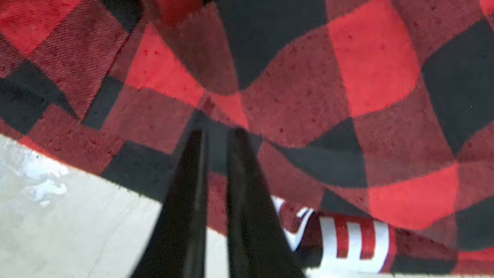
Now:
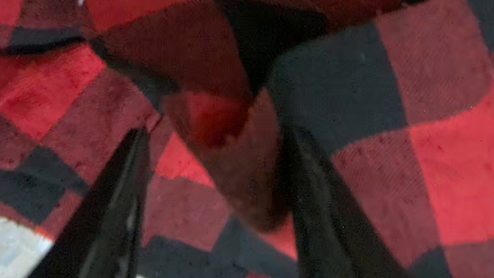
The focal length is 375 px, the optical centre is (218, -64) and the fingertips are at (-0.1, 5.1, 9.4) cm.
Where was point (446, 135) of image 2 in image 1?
[354, 26]
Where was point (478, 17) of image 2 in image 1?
out of view
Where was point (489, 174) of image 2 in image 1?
[384, 53]
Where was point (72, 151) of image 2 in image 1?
[54, 69]
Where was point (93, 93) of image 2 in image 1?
[71, 21]
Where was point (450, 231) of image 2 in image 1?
[357, 104]
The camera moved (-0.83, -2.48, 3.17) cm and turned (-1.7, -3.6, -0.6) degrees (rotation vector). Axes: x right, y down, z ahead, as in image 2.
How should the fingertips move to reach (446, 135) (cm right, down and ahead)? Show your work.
Same point in image 1: (354, 26)
Lens distortion: small
Corrected for the turn = (354, 26) rotated by (1.7, 3.6, 0.6) degrees = (379, 18)
Parallax in y = 18 − 135 = -117 px
Pixels from centre = 18 − (-64) = 82 px
Depth = (focal length × move down − pixels from centre × move ahead) ÷ parallax = (375 × (-2.48) − 82 × 3.17) ÷ (-117) = (-930 − 259.94) ÷ (-117) = -1189.94 ÷ (-117) = 10.2 cm
Right of the camera ≈ 6.2 cm
Down from the camera ≈ 5.1 cm
Offset = (right, down, depth) − fingertips = (6.2, 5.1, 10.2) − (-0.1, 5.1, 9.4) = (6.3, 0.0, 0.8) cm
Would closing now pinch that exact spot? no
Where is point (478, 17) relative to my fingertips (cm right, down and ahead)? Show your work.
Same point in image 1: out of view, so can't triangulate
Depth ≈ 11.9 cm
Right of the camera ≈ 8.3 cm
Down from the camera ≈ 2.4 cm
Offset = (right, down, depth) − fingertips = (8.3, 2.4, 11.9) − (-0.1, 5.1, 9.4) = (8.4, -2.7, 2.5) cm
Would closing now pinch that exact spot? no
